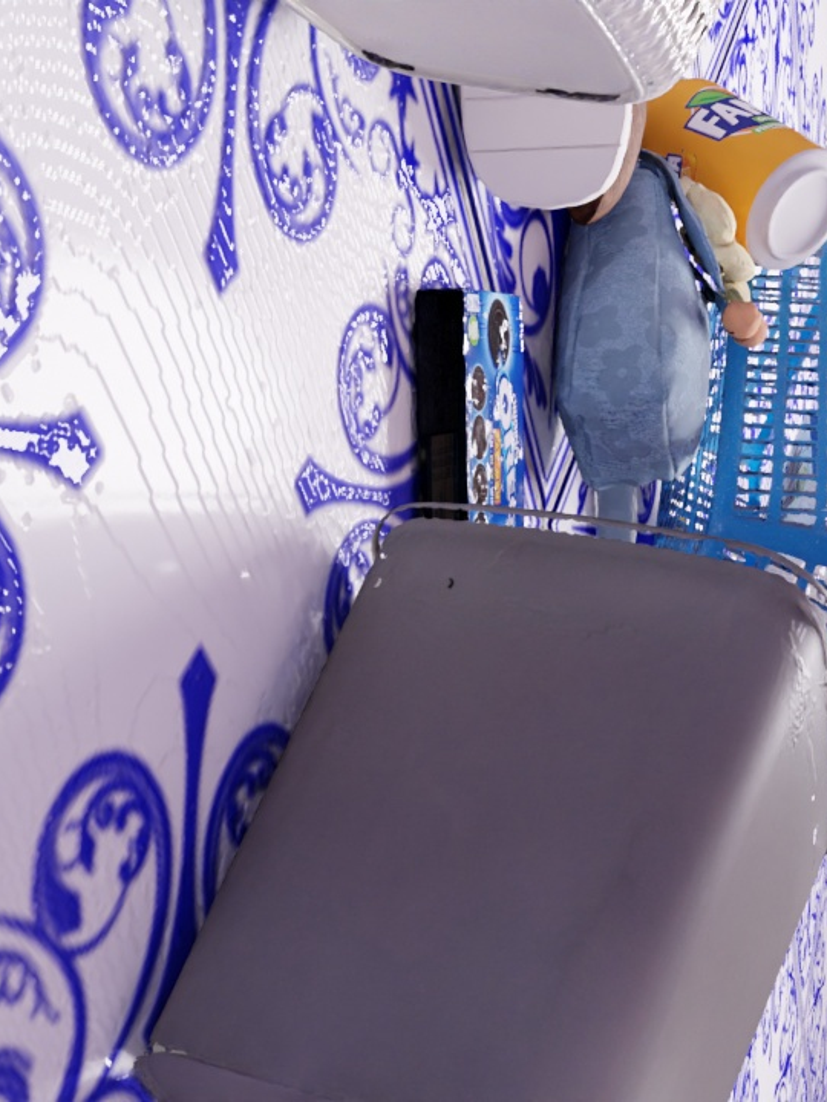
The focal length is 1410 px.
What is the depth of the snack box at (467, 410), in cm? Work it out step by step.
Opposite edges: (472, 291), (480, 504)
Actual size: about 9.8 cm
Apparent size = sqrt((480 - 472)^2 + (504 - 291)^2) = 213 px
Depth = focal length * actual size / apparent size = 1410 * 9.8 / 213 = 64.9 cm
